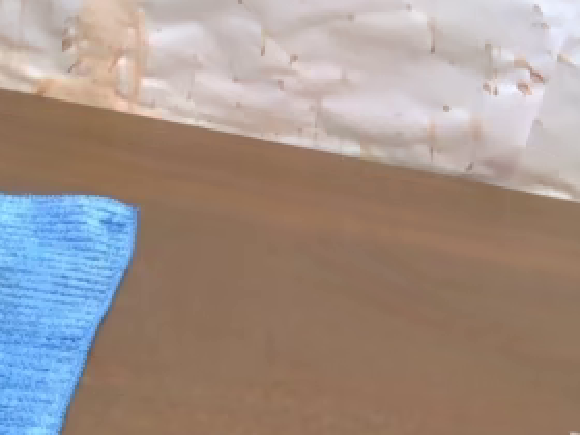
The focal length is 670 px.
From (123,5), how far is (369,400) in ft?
1.294

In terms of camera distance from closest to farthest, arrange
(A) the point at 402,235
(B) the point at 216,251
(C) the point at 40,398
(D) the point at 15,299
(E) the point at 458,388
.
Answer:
(C) the point at 40,398 → (D) the point at 15,299 → (E) the point at 458,388 → (B) the point at 216,251 → (A) the point at 402,235

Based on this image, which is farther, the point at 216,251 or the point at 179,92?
the point at 179,92

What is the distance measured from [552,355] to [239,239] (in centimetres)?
21.7

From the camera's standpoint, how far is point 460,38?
0.586 m

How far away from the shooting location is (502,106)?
615 millimetres

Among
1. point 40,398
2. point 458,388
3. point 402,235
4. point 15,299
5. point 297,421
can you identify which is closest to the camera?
point 40,398

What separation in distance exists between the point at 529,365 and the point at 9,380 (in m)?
0.296

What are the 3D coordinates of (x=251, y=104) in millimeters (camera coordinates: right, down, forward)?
(-35, -102, 609)

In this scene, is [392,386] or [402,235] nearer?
[392,386]

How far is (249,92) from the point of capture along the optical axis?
604mm

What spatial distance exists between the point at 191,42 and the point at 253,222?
193mm

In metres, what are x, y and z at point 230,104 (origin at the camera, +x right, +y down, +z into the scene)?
(-0.053, -0.102, 0.608)

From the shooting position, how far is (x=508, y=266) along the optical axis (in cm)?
51.5

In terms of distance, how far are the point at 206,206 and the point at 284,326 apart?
0.134 m

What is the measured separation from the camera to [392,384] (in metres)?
0.371

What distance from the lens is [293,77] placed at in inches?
23.58

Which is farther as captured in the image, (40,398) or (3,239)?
(3,239)

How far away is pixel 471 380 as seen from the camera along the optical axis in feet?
1.273

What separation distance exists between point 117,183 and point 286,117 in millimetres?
188

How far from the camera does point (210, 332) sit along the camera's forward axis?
373mm

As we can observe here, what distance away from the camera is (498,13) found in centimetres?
57.8

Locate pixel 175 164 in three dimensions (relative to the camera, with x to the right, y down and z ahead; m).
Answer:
(-0.092, -0.042, 0.537)
